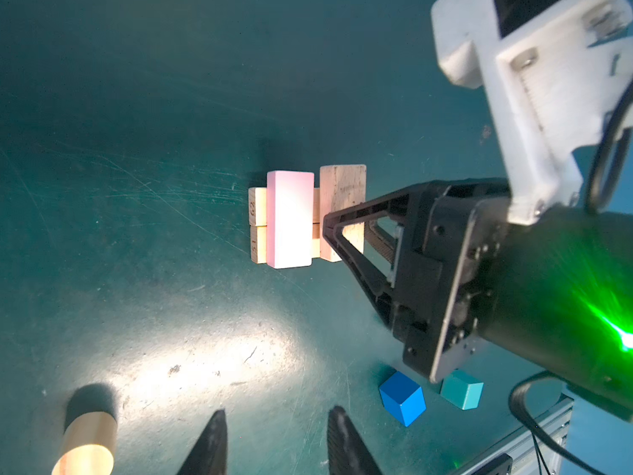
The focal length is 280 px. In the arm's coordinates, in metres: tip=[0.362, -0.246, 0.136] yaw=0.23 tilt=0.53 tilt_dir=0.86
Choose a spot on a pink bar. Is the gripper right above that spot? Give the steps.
Pink bar: pixel (289, 200)
Going straight down, the gripper lands at: (200, 301)
Error right in the picture: about 0.055 m
Error up in the picture: about 0.066 m
Picture right, in the arm's axes = (cos(yaw), sin(yaw)) = (cos(0.23), sin(0.23)) = (0.974, 0.228)
Picture up, in the arm's axes = (-sin(yaw), cos(yaw)) = (-0.228, 0.974)
Move = error right * picture right + error up * picture up = 0.055 * (0.974, 0.228) + 0.066 * (-0.228, 0.974) = (0.039, 0.077) m
Target = tip + move = (0.362, -0.246) + (0.039, 0.077) = (0.401, -0.169) m
Length of the move = sqrt(0.039^2 + 0.077^2) = 0.086 m
Lined up (within 0.02 m)? 0.086 >= 0.02, so no
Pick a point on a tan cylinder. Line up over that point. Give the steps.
Tan cylinder: pixel (82, 467)
Going straight down, the gripper lands at: (200, 301)
Error right in the picture: about -0.075 m
Error up in the picture: about -0.073 m
Picture right, in the arm's axes = (cos(yaw), sin(yaw)) = (cos(0.23), sin(0.23)) = (0.974, 0.228)
Picture up, in the arm's axes = (-sin(yaw), cos(yaw)) = (-0.228, 0.974)
Move = error right * picture right + error up * picture up = -0.075 * (0.974, 0.228) + (-0.073) * (-0.228, 0.974) = (-0.056, -0.088) m
Target = tip + move = (0.362, -0.246) + (-0.056, -0.088) = (0.306, -0.334) m
Length of the move = sqrt((-0.056)^2 + (-0.088)^2) = 0.104 m
Already lined up (within 0.02 m)? 0.104 >= 0.02, so no
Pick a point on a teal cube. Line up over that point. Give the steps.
Teal cube: pixel (462, 388)
Going straight down, the gripper lands at: (200, 301)
Error right in the picture: about 0.288 m
Error up in the picture: about -0.131 m
Picture right, in the arm's axes = (cos(yaw), sin(yaw)) = (cos(0.23), sin(0.23)) = (0.974, 0.228)
Picture up, in the arm's axes = (-sin(yaw), cos(yaw)) = (-0.228, 0.974)
Move = error right * picture right + error up * picture up = 0.288 * (0.974, 0.228) + (-0.131) * (-0.228, 0.974) = (0.310, -0.062) m
Target = tip + move = (0.362, -0.246) + (0.310, -0.062) = (0.672, -0.308) m
Length of the move = sqrt(0.310^2 + (-0.062)^2) = 0.316 m
Already lined up (within 0.02 m)? 0.316 >= 0.02, so no
